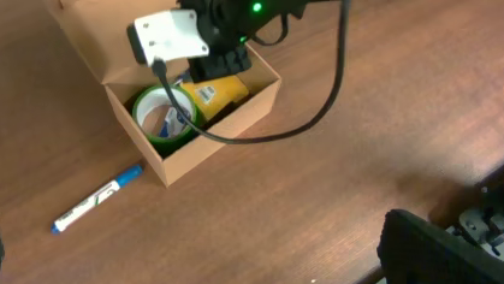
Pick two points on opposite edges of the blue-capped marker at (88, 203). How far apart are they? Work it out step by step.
Real size ≈ 13.9 cm
Edges: (52, 231), (140, 166)
Size in pixels = √((140 − 52)² + (231 − 166)²) = 109 px
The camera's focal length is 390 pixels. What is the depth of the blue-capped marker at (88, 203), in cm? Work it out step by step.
Distance from the camera = focal length × real size ÷ size in pixels = 390 × 13.9 ÷ 109 = 49.7 cm
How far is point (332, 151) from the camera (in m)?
0.563
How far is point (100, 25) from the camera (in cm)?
53.6
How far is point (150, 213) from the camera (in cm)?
52.3
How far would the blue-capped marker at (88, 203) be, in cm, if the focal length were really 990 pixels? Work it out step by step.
Distance from the camera = focal length × real size ÷ size in pixels = 990 × 13.9 ÷ 109 = 126.2 cm
